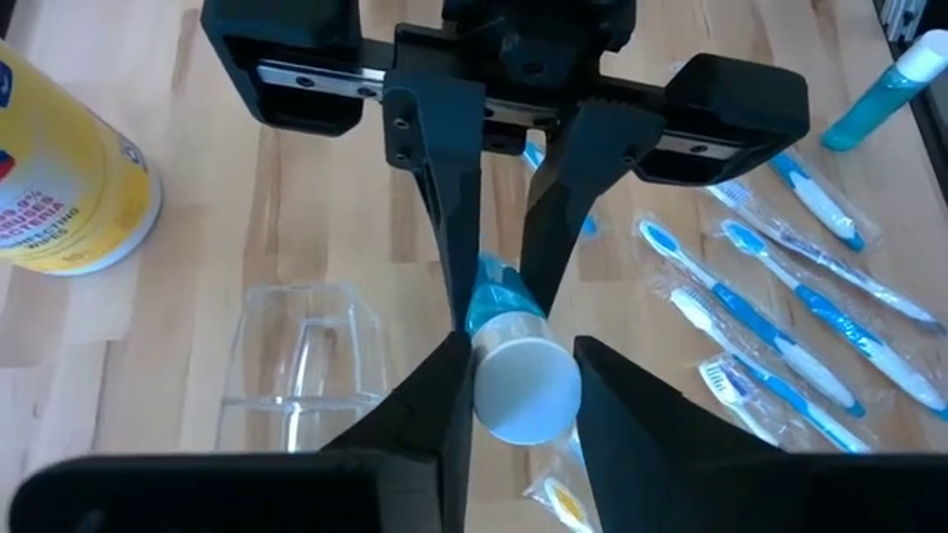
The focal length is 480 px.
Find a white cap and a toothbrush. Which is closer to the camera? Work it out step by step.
White cap: at (528, 384), depth ≈ 9.4 cm
Toothbrush: at (797, 357), depth ≈ 30.3 cm
Comparison: 9.4 < 30.3
Answer: white cap
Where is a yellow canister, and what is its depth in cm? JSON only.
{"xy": [80, 191], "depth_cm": 27.7}
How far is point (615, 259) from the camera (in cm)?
33.7
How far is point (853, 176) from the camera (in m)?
0.351
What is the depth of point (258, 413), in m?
0.306
